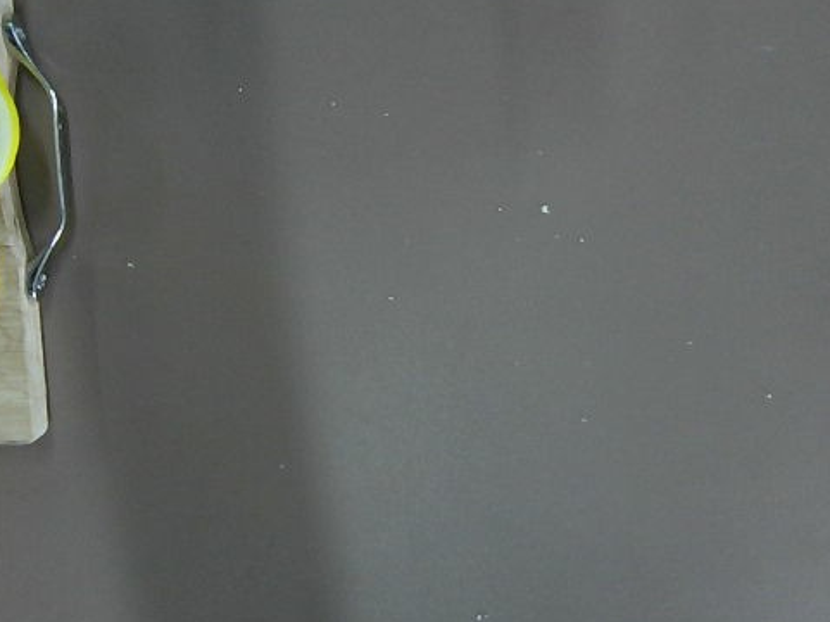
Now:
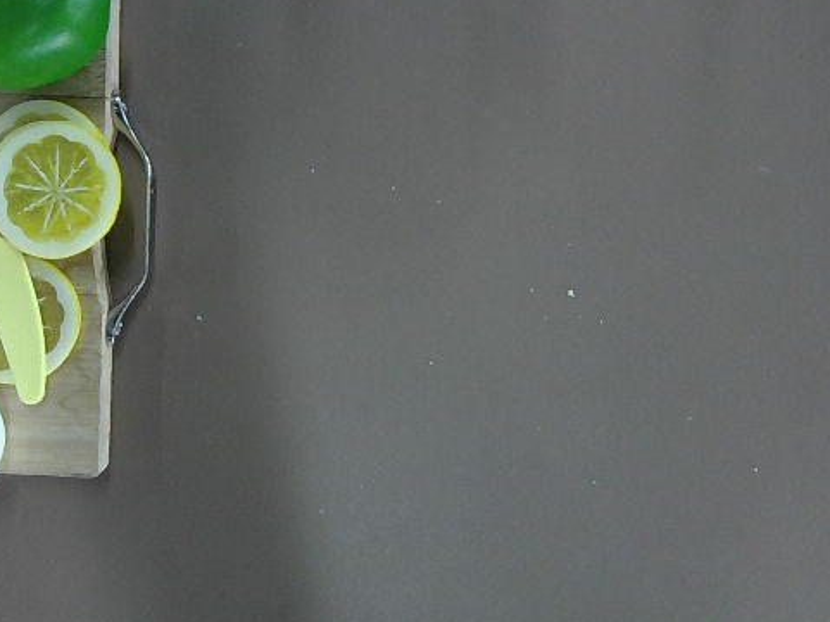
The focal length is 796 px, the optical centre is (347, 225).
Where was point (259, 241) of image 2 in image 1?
[187, 174]
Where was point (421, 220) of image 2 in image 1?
[368, 137]
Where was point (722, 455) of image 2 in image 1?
[729, 381]
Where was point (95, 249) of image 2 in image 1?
[2, 196]
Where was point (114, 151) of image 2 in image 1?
[16, 84]
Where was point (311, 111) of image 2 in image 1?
[232, 21]
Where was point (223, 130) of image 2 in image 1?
[135, 51]
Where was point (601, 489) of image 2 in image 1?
[592, 426]
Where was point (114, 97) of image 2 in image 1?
[6, 22]
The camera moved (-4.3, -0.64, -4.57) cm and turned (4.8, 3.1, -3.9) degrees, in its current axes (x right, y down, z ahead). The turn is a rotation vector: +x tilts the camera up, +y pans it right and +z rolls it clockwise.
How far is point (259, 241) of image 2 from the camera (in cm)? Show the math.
In image 1: (187, 174)
Lens distortion: small
Corrected for the turn = (187, 174) rotated by (-4.8, -3.1, 3.9) degrees = (144, 228)
Disparity in x = 144 − 259 = -115 px
Pixels from centre = 144 − 347 = -203 px
Depth = (focal length × move right − pixels from centre × move ahead) / disparity = (796 × (-4.3) − (-203) × (-4.57)) / (-115) = (-3422.8 − 927.71) / (-115) = -4350.51 / (-115) = 37.8 cm
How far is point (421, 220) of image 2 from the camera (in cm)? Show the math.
In image 1: (368, 137)
Lens distortion: small
Corrected for the turn = (368, 137) rotated by (-4.8, -3.1, 3.9) degrees = (329, 204)
Disparity in x = 329 − 421 = -92 px
Pixels from centre = 329 − 347 = -18 px
Depth = (focal length × move right − pixels from centre × move ahead) / disparity = (796 × (-4.3) − (-18) × (-4.57)) / (-92) = (-3422.8 − 82.26) / (-92) = -3505.06 / (-92) = 38.1 cm
